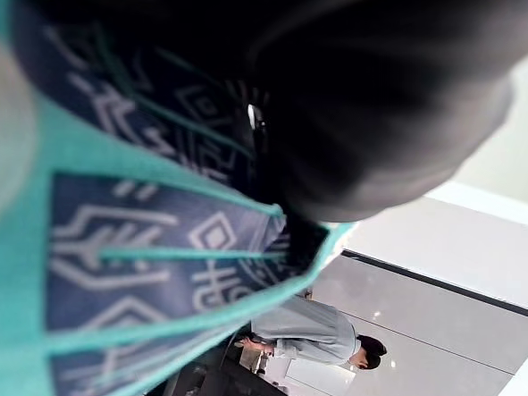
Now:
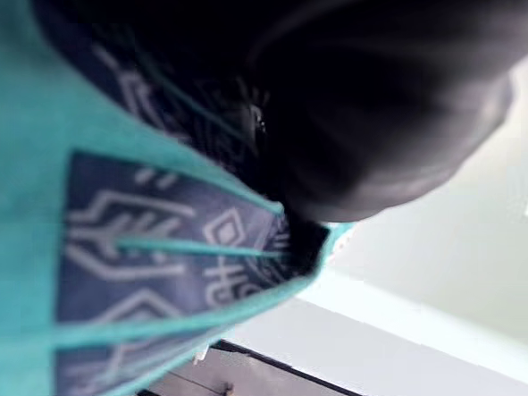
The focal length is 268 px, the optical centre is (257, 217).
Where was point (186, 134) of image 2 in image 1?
moved
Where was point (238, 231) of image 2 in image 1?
moved
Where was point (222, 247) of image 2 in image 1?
moved
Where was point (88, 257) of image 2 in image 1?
moved
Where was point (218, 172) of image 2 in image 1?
moved
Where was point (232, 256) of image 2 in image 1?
moved
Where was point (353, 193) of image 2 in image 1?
on the gripper
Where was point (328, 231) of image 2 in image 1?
on the gripper
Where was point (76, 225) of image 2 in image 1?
moved
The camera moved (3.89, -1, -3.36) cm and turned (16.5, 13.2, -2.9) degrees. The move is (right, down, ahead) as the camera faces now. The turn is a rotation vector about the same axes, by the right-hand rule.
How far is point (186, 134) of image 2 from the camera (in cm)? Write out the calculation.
In image 1: it moved, so can't triangulate
Depth by eye ≈ 6.0 cm
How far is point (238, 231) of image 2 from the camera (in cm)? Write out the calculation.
In image 1: it moved, so can't triangulate
Depth by eye ≈ 6.8 cm
